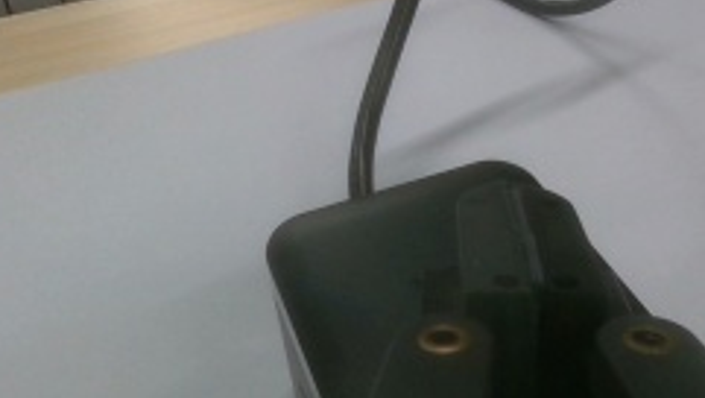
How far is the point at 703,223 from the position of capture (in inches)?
7.77

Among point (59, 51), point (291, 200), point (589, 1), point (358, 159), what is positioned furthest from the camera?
point (59, 51)

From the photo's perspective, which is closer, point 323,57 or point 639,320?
point 639,320

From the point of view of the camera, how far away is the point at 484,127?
23.4 cm

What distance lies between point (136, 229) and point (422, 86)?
4.63 inches

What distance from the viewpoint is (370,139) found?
0.19 meters

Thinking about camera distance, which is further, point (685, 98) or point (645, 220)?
point (685, 98)

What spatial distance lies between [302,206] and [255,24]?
153 mm

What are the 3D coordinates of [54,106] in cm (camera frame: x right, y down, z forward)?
(-10.7, -3.4, 25.1)

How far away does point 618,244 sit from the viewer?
0.19 metres

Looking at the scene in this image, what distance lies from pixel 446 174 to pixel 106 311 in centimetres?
11.1

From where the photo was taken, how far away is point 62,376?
17.2cm

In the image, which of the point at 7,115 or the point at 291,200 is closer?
the point at 291,200

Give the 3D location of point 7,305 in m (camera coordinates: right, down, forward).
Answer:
(-0.093, 0.029, 0.188)

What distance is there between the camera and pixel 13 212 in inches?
8.39

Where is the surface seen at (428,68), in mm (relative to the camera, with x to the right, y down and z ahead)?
(32, -54, 261)

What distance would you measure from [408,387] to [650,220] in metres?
0.16

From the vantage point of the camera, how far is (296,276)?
11.8 centimetres

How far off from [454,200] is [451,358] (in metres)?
0.05

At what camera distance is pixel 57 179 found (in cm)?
22.2

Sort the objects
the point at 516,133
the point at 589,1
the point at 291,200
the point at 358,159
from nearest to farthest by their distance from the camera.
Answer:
1. the point at 358,159
2. the point at 291,200
3. the point at 516,133
4. the point at 589,1

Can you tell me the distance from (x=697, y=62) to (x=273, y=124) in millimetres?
186

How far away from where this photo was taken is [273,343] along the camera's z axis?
17.5 centimetres
